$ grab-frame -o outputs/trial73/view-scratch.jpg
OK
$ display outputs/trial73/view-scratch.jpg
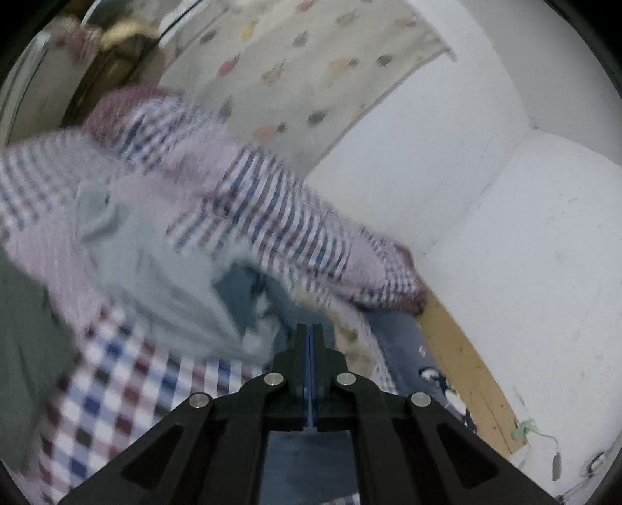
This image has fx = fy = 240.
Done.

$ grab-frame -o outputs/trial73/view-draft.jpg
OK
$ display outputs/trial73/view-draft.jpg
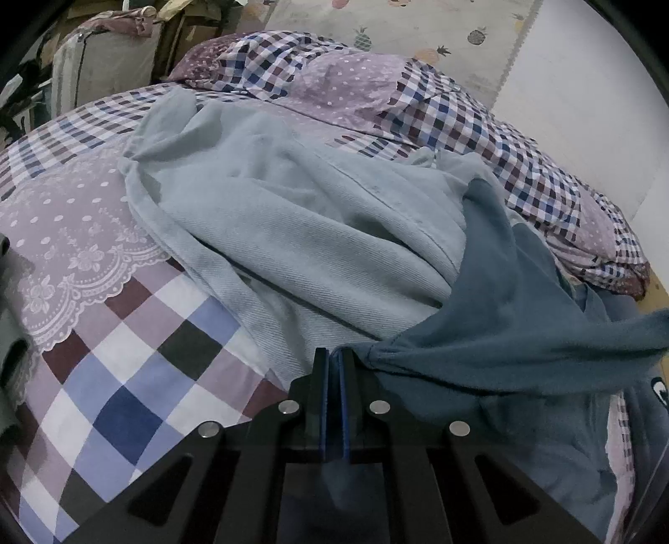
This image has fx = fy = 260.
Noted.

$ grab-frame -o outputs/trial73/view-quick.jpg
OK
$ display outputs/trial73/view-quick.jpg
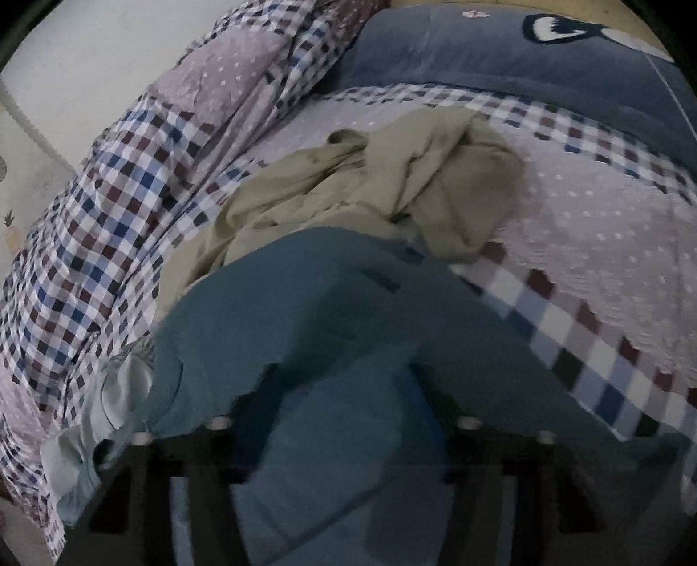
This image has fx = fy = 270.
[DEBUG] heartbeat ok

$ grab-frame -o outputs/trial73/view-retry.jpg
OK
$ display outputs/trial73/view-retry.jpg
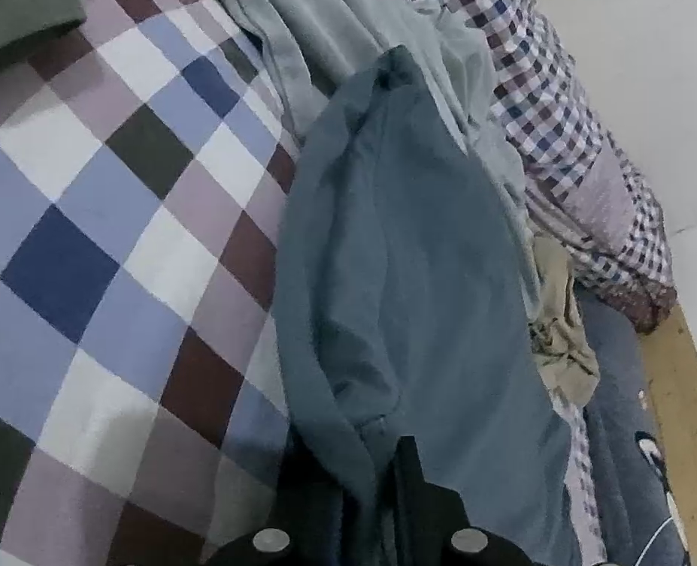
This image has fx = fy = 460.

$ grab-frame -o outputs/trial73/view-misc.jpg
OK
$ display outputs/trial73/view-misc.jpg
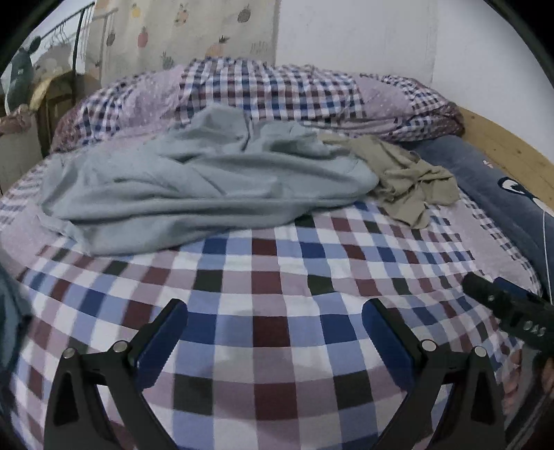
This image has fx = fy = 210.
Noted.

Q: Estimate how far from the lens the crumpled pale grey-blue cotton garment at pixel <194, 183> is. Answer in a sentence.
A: The camera is 22.2 centimeters from the crumpled pale grey-blue cotton garment at pixel <194, 183>.
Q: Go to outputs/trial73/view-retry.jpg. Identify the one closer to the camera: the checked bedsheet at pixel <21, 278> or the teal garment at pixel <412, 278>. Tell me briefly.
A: The checked bedsheet is closest.
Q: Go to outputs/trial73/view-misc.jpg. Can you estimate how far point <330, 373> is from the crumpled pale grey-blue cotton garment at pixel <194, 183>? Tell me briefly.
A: Roughly 22.4 centimeters in a straight line.
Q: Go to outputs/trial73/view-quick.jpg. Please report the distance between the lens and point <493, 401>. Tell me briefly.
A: Point <493, 401> sits about 11.4 centimeters away.
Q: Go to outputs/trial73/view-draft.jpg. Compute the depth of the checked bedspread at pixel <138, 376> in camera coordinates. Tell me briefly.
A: Depth: 8.1 centimeters.
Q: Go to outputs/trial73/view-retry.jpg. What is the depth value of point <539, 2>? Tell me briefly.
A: The camera is 102.1 centimeters from point <539, 2>.
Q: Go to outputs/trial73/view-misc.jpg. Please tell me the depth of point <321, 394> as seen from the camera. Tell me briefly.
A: I'd say 11.2 centimeters.
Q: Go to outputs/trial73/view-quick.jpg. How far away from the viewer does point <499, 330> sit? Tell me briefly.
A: Maybe 14.1 centimeters.
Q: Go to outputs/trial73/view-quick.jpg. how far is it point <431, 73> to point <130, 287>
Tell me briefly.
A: The distance is about 68.0 centimeters.
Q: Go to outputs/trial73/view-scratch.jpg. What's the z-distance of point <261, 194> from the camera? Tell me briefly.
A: About 85.9 centimeters from the camera.
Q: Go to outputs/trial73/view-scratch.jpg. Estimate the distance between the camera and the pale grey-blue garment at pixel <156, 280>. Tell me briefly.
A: That's 38.5 centimeters.
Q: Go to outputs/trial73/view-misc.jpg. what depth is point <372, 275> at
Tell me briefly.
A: I'd say 21.2 centimeters.
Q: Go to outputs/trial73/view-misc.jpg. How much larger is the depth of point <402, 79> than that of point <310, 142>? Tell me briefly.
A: 30.6 centimeters, approximately.
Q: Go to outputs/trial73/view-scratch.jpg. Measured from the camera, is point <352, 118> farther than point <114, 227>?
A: yes
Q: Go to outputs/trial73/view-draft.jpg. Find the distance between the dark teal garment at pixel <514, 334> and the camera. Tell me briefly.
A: It's roughly 11.0 centimeters from the lens.
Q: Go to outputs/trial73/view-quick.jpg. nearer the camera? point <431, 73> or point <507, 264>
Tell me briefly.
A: Point <507, 264> sits closer.
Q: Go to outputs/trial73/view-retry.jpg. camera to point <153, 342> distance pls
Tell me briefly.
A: The depth is 10.7 centimeters.
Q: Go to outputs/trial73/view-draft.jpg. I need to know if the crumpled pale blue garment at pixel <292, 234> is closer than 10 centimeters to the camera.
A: no
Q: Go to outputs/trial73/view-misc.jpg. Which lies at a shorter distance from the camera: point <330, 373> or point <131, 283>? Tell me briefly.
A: point <330, 373>
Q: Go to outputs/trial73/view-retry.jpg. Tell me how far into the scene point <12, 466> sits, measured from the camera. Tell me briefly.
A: Around 6.9 centimeters.
